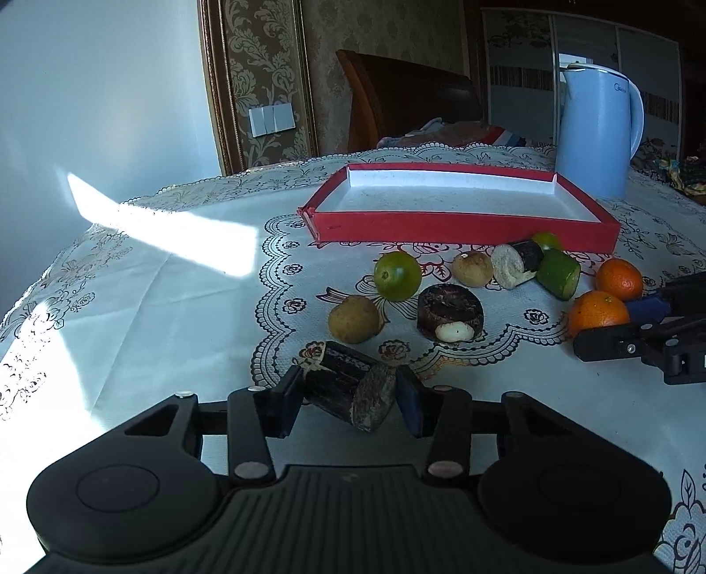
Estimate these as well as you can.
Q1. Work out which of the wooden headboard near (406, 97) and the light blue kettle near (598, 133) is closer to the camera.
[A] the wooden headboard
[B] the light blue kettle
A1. [B] the light blue kettle

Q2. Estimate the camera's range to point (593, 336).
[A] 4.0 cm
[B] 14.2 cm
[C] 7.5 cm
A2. [B] 14.2 cm

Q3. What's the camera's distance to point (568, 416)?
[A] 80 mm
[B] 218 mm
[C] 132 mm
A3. [C] 132 mm

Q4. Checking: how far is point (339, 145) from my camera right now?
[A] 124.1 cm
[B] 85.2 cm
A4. [A] 124.1 cm

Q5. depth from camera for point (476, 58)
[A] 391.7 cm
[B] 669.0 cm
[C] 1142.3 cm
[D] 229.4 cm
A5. [D] 229.4 cm

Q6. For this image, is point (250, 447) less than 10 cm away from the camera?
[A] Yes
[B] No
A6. [A] Yes

